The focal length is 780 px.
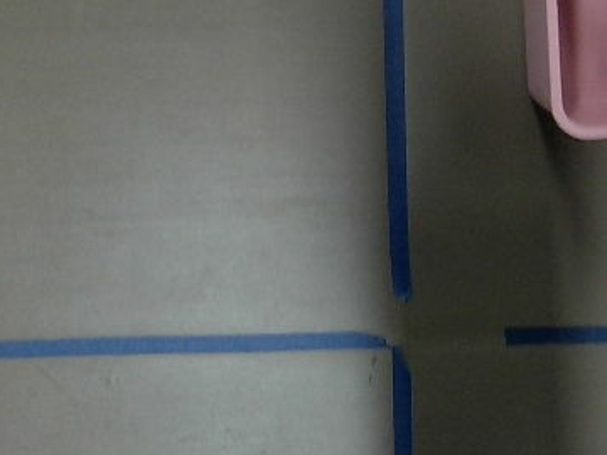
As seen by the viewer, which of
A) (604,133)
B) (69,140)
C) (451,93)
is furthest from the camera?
(69,140)

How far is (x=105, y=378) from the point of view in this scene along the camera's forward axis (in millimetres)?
442

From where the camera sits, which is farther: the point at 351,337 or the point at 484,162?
the point at 351,337

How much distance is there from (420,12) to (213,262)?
0.169m

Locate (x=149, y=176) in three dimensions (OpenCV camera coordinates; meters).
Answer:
(-0.079, -0.027, 0.418)

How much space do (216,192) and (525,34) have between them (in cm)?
17.8

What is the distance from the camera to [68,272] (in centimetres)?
43.3

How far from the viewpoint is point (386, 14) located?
0.389 meters

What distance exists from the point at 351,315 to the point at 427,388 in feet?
0.191

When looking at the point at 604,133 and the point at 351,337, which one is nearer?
the point at 604,133

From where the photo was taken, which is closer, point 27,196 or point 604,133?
point 604,133

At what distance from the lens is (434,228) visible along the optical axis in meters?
0.407

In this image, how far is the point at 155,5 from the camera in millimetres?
401

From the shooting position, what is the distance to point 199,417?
0.441m

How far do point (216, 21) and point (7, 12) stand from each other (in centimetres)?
10.4

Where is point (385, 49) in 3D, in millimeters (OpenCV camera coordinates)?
(41, -90, 393)

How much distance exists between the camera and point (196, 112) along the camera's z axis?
1.342 ft

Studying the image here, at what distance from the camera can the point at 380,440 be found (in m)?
0.433

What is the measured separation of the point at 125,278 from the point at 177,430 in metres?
0.089

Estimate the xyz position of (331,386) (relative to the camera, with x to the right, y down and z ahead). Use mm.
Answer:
(15, 87, 430)

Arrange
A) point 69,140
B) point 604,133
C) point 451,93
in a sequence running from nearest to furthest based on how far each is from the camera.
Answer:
1. point 604,133
2. point 451,93
3. point 69,140

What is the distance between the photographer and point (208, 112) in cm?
40.8

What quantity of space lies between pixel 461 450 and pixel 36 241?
255mm
